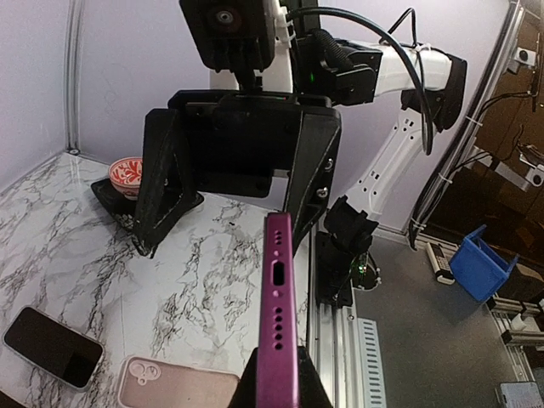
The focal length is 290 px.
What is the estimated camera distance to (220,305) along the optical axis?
422 millimetres

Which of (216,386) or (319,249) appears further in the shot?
(319,249)

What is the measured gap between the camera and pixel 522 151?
541mm

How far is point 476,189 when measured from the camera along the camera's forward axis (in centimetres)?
221.9

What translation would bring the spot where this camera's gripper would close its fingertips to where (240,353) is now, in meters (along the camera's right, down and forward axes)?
(-0.053, 0.146, 0.272)

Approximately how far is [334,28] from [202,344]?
626 millimetres

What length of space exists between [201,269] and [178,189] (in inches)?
13.37

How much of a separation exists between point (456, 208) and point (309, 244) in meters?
2.374

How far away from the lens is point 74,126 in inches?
26.34

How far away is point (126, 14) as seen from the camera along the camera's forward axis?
20.32 inches

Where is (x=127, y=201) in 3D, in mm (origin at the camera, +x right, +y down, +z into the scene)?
(-309, -17, 540)

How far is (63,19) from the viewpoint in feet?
1.558

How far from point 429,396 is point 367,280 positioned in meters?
0.267

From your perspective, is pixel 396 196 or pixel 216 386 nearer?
pixel 216 386

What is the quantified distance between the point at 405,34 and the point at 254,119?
0.551 metres

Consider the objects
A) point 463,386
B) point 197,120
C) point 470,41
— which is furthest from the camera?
point 470,41

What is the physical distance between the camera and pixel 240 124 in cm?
15.3

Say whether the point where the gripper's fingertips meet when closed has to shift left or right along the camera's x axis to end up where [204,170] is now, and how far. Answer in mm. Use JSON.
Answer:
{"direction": "left", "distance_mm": 48}

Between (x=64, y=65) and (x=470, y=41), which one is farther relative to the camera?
(x=64, y=65)

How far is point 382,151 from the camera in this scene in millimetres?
450

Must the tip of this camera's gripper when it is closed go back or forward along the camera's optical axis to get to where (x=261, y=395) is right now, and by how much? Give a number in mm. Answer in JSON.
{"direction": "back", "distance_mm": 34}

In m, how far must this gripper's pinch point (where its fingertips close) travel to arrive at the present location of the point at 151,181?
0.095

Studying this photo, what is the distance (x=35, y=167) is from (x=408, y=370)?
36.75 inches

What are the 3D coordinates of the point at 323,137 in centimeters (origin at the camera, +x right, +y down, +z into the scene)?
(2.2, -3.5, 13.5)

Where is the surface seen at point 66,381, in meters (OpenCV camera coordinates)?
(-0.256, 0.208, 0.240)

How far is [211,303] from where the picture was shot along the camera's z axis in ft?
1.376

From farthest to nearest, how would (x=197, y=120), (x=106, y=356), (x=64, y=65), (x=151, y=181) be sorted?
(x=64, y=65) → (x=106, y=356) → (x=197, y=120) → (x=151, y=181)
